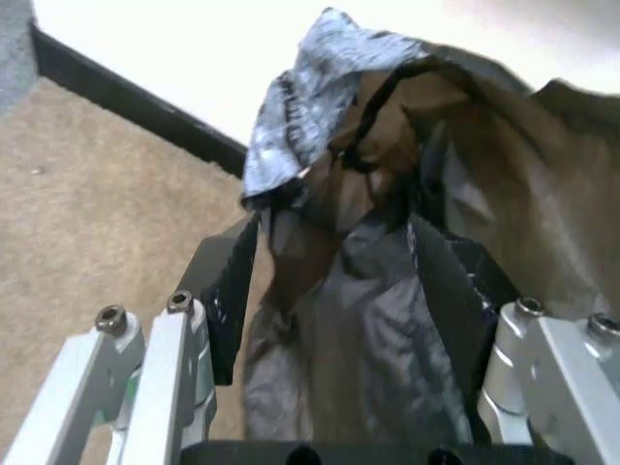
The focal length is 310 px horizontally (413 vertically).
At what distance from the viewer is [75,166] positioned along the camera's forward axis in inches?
16.34

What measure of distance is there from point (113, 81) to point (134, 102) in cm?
3.2

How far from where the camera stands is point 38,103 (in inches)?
17.15

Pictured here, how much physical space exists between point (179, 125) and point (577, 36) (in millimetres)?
500

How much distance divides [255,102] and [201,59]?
0.080m

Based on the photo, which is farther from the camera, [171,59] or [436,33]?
[171,59]

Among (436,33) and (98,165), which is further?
(98,165)

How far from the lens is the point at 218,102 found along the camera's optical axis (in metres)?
0.443

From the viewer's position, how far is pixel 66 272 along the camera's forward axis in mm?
357

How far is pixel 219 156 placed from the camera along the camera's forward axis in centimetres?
49.1

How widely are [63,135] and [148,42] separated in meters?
0.156

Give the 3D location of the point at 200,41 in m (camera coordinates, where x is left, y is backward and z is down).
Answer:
(0.138, -0.398, -0.187)

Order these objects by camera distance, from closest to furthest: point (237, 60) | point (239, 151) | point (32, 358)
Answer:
point (32, 358)
point (237, 60)
point (239, 151)

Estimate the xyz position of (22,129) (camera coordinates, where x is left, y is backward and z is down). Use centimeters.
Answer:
(37.8, -41.0, -10.7)

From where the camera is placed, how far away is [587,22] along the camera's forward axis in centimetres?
31.8

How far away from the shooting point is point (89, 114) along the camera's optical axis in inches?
17.99

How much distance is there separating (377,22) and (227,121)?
0.230 m

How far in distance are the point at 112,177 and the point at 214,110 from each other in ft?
0.510

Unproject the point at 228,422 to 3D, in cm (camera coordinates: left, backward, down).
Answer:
(9.1, -35.5, 15.9)

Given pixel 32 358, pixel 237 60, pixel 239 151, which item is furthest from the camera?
pixel 239 151

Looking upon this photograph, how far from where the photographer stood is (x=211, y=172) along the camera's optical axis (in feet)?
1.617

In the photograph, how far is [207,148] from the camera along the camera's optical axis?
0.487m
